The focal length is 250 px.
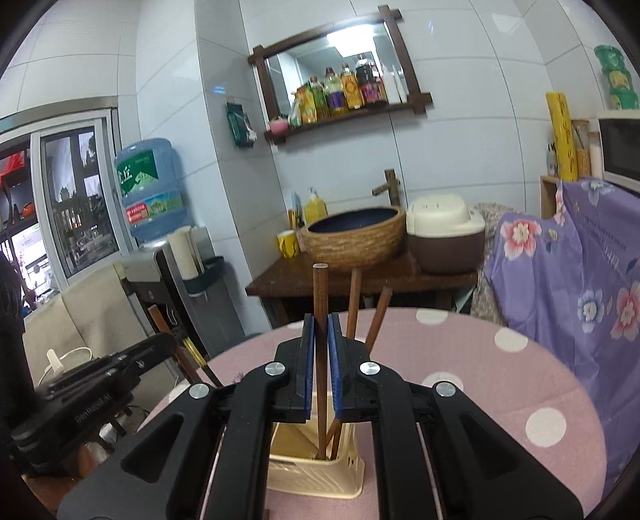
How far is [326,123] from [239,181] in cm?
43.9

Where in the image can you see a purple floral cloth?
[580,280]

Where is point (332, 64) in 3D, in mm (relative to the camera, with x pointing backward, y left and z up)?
(-871, -56, 889)

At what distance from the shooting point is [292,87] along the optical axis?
0.976 metres

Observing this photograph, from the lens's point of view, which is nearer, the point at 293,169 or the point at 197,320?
the point at 197,320

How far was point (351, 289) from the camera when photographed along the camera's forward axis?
0.189m

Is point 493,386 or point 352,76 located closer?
point 493,386

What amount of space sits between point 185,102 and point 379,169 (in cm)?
87.9

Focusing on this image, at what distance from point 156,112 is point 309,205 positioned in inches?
34.54

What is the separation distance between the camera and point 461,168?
0.882m

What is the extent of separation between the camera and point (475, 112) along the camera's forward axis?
2.478ft

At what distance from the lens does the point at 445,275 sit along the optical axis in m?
0.628

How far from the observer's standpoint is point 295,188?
1.166 meters

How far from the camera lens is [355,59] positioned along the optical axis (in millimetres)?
829

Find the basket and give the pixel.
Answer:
(316,476)

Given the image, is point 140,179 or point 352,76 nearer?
point 140,179

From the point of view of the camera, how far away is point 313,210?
3.615 ft

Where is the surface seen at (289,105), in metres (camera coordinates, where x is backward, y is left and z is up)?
(-1.022, 0.148, 0.738)

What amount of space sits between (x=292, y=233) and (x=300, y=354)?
3.364 ft
